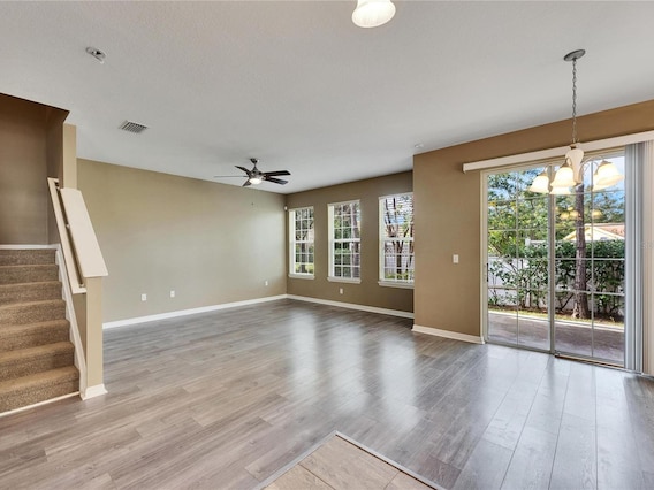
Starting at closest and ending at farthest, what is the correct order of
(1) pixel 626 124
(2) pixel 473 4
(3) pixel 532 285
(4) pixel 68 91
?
(2) pixel 473 4 → (4) pixel 68 91 → (1) pixel 626 124 → (3) pixel 532 285

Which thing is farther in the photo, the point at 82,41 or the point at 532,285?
the point at 532,285

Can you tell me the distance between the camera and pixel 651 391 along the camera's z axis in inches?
112

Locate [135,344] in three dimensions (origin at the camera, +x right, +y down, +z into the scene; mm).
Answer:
(-2658, 1378, 3993)

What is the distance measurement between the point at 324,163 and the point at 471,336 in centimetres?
347

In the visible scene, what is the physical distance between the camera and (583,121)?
11.5ft

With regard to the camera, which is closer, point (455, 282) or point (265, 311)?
point (455, 282)

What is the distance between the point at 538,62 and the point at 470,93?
0.55 meters

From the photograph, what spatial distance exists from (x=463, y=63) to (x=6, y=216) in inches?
216

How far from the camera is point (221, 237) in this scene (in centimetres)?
645

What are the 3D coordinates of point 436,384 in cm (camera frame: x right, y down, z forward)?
(105, 135, 294)

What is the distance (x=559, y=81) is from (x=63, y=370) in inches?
204

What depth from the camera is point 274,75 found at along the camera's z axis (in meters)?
2.46

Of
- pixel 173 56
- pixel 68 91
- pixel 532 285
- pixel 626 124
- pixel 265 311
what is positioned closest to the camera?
pixel 173 56

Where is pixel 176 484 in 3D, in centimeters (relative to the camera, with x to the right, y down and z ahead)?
(-85, 136, 165)

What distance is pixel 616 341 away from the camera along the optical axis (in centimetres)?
346

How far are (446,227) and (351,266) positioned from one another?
2680mm

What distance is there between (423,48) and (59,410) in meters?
4.05

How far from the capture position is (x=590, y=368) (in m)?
3.35

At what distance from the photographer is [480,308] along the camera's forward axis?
13.7ft

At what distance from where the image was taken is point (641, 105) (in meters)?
3.20

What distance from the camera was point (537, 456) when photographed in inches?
77.8

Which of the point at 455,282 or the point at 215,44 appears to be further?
the point at 455,282
